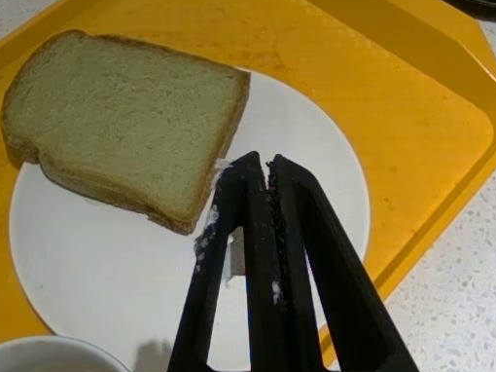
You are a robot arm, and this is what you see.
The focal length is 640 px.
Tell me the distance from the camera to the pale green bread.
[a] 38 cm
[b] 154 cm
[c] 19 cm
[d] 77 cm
a
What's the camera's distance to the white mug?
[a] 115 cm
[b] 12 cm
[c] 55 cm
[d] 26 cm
d
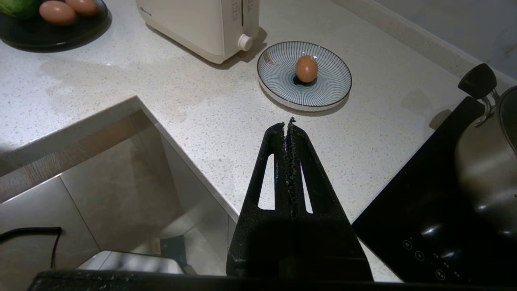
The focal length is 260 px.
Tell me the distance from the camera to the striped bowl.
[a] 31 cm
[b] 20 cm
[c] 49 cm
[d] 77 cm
c
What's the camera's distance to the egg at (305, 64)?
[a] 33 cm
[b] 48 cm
b
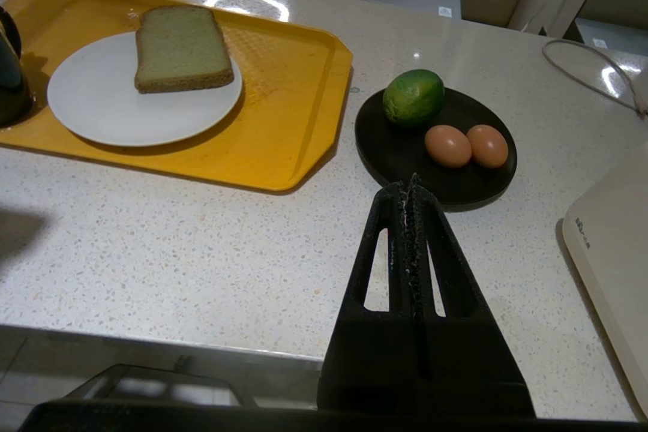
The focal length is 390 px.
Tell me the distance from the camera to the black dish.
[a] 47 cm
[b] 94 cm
a
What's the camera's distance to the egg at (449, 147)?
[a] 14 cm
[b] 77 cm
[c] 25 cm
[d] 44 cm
d
